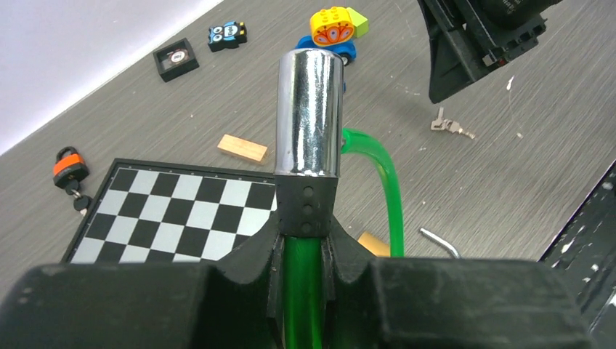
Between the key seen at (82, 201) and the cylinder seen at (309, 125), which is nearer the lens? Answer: Of the cylinder seen at (309, 125) and the key seen at (82, 201), the one in front from the camera's view is the cylinder.
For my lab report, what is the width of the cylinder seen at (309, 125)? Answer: The span of the cylinder seen at (309, 125) from edge to edge is 19 mm.
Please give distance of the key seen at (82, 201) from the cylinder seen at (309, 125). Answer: A string stretched from the key seen at (82, 201) to the cylinder seen at (309, 125) would measure 495 mm.
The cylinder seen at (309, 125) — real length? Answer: The physical length of the cylinder seen at (309, 125) comes to roughly 37 mm.
